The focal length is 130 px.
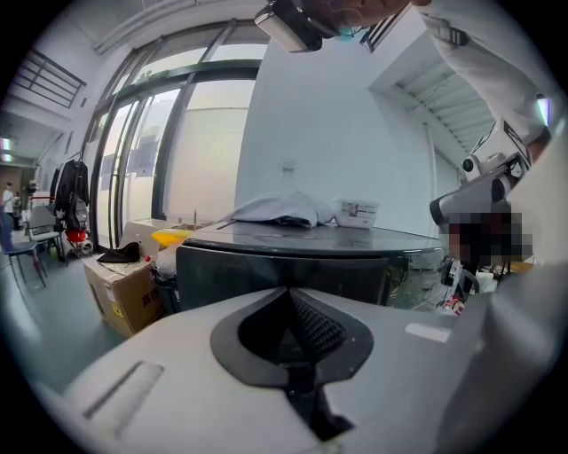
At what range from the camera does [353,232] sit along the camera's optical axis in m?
0.269

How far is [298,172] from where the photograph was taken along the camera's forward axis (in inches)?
37.71

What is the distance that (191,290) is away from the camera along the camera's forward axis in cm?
11.0

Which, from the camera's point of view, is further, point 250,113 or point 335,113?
point 335,113

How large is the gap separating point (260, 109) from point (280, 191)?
2.273 feet

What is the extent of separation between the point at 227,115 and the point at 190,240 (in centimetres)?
162.8

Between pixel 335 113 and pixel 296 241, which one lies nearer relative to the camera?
pixel 296 241

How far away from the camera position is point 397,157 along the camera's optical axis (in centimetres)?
108.1

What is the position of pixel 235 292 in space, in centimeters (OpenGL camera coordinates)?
(-4.6, -6.2, -11.1)

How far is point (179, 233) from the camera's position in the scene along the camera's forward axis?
1.985 feet

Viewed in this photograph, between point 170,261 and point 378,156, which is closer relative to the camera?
point 170,261

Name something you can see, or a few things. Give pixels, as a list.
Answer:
- cardboard box (120, 288)

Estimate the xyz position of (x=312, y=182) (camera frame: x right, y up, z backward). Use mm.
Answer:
(206, 327, -981)

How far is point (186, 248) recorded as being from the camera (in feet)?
0.361

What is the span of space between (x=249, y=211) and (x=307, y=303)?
25.5 cm

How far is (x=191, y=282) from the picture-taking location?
4.32 inches

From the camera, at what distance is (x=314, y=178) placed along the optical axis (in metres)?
0.979

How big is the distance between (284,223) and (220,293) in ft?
0.678
